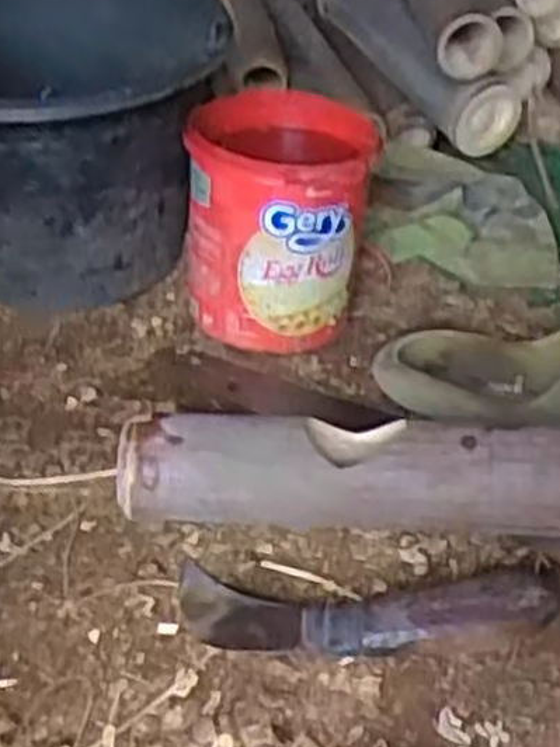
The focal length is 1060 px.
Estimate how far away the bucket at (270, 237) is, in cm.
83.0
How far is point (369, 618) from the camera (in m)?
0.599
